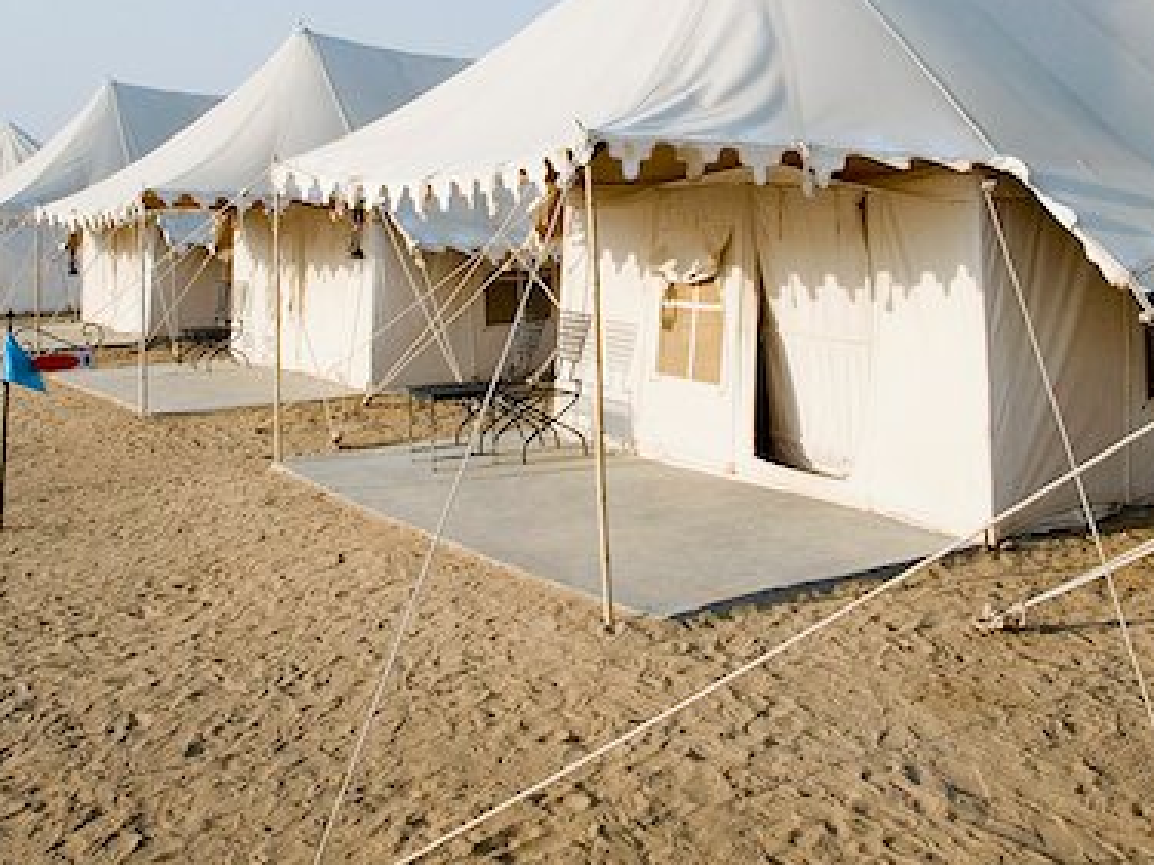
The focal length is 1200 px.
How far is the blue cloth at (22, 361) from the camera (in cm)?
664.5
